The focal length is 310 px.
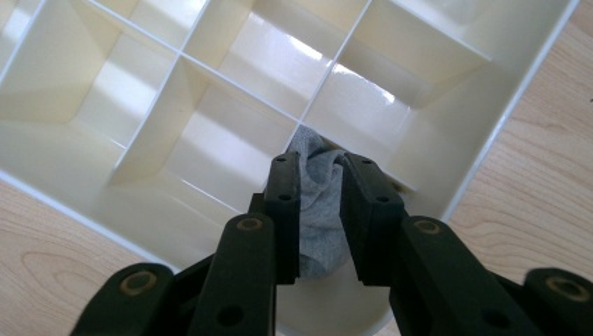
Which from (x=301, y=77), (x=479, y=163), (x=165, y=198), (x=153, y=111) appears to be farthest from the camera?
(x=301, y=77)

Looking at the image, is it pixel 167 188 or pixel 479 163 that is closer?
pixel 479 163

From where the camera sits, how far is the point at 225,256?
0.060 metres

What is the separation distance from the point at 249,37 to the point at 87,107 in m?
0.101

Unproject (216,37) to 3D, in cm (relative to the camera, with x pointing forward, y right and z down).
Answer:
(14.9, -3.9, -6.4)

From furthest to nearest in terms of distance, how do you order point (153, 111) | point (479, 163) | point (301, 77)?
1. point (301, 77)
2. point (153, 111)
3. point (479, 163)

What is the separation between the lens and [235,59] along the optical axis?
0.173 meters

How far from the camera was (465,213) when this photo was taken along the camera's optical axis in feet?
0.596

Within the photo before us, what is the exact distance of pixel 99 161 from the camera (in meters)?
0.148

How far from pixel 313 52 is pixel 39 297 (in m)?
0.215

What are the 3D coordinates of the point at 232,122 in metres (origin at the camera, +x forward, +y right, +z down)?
(0.174, -0.036, -0.026)

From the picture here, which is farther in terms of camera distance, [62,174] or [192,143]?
[192,143]

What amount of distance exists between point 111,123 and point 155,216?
0.259 feet

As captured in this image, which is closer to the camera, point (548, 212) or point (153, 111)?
point (153, 111)

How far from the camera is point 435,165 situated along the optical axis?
0.125 m

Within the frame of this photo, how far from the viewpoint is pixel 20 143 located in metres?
0.121

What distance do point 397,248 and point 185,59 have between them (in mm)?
114

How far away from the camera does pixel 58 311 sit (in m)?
0.179

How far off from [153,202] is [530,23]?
0.173m

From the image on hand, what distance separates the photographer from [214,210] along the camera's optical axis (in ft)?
0.560

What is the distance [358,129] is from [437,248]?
4.72 inches

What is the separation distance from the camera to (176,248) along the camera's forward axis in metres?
0.112

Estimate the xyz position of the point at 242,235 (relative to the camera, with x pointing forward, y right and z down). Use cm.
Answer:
(6.6, -1.2, 1.5)
